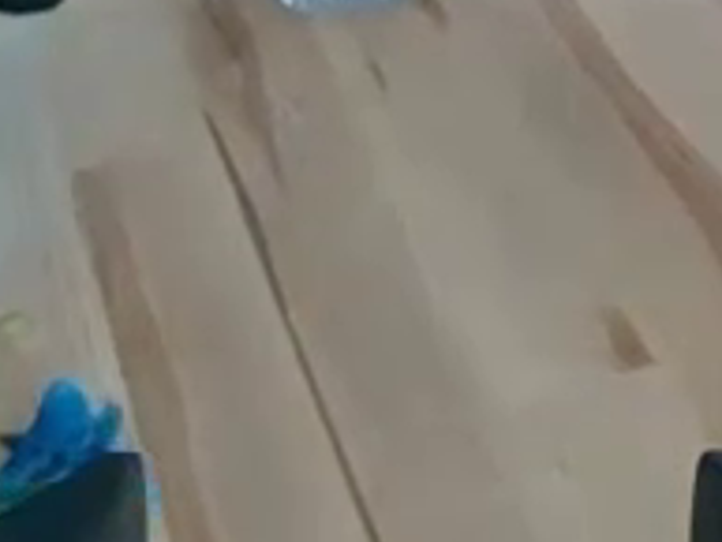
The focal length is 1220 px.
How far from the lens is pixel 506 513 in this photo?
0.931ft

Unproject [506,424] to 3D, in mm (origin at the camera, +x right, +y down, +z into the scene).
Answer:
(36, 38, 300)

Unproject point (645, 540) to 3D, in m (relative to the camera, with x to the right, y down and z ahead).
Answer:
(0.066, 0.063, 0.281)

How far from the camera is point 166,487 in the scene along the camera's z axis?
0.932 ft

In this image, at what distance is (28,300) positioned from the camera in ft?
1.044

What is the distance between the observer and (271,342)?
12.31 inches

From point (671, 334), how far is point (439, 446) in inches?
2.83

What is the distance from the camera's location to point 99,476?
0.319ft

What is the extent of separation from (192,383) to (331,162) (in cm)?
8.5

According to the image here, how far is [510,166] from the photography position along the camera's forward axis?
357 millimetres

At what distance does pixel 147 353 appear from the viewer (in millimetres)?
308

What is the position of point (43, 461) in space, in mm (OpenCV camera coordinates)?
(-75, 45, 282)

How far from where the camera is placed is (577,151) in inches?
14.23

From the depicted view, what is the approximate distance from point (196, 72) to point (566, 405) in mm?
157

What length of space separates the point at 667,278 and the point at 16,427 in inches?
6.91

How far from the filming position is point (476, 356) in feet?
1.027

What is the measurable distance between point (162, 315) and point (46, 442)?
49 millimetres
